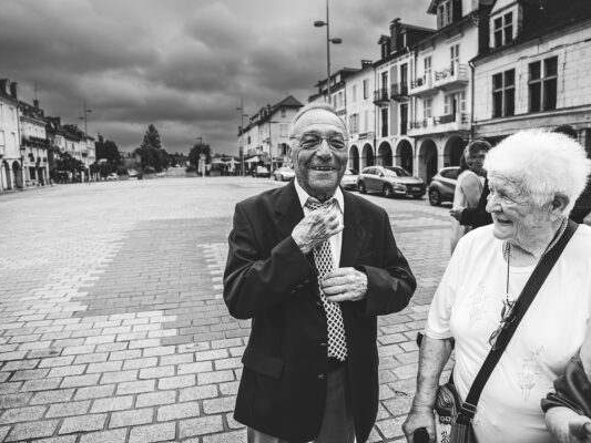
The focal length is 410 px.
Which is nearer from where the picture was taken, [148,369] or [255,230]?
[255,230]

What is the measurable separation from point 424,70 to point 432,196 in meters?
15.4

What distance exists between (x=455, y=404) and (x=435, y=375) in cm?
13

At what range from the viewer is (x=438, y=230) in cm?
1108

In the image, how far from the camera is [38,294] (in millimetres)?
5960

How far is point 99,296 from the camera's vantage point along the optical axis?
5848mm

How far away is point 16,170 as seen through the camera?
162ft

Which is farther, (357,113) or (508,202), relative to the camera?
(357,113)

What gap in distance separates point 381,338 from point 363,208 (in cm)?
266

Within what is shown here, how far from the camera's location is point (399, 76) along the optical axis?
1295 inches

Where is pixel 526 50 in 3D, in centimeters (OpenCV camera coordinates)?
(1123, -834, 2015)

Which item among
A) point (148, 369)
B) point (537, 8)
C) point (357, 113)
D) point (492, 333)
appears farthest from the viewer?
point (357, 113)

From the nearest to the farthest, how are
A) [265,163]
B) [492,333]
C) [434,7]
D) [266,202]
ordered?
1. [492,333]
2. [266,202]
3. [434,7]
4. [265,163]

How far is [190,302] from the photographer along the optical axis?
18.1ft

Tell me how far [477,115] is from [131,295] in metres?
23.3

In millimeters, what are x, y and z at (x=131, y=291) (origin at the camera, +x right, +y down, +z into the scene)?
(-2390, 1025, 6024)

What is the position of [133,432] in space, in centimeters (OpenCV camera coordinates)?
(-107, 140, 274)

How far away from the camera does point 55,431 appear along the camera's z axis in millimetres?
2754

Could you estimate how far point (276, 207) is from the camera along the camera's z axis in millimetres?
1827

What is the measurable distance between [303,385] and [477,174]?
3.55 m

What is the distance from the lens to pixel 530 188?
1585 millimetres

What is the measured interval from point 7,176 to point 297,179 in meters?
55.2

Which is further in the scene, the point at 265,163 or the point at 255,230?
the point at 265,163
